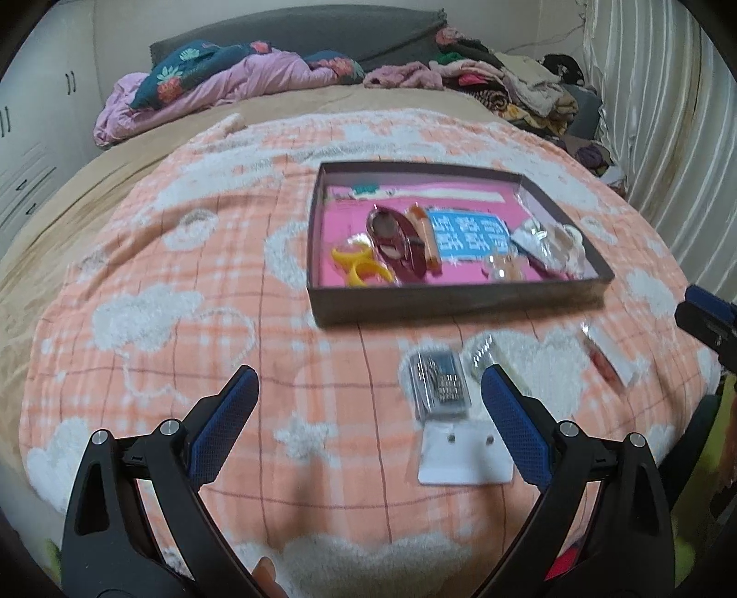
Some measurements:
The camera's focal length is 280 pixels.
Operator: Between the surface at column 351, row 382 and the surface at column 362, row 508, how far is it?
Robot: 8.7 centimetres
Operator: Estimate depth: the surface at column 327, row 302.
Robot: 19.6 centimetres
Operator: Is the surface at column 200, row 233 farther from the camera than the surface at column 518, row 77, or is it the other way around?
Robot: the surface at column 518, row 77
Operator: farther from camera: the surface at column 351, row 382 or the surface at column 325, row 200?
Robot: the surface at column 325, row 200
